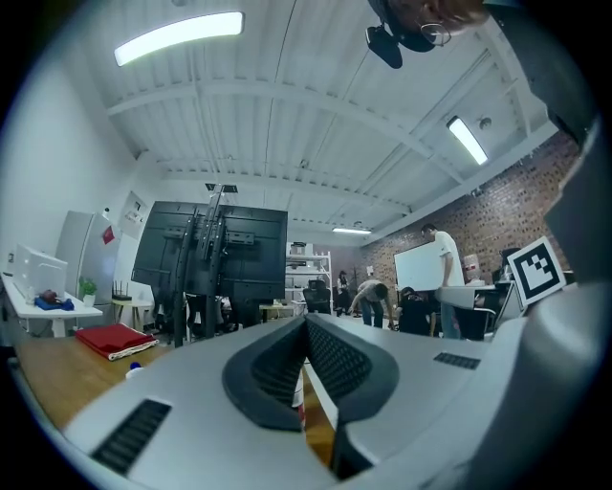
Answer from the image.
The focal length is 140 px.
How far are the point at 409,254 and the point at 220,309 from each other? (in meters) 3.90
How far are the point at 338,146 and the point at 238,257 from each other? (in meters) 2.11
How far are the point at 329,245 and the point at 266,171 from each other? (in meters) 3.27
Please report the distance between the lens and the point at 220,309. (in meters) 1.90
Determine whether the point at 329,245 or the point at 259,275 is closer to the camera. point at 259,275
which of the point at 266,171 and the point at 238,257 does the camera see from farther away point at 266,171
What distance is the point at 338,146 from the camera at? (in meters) 1.95
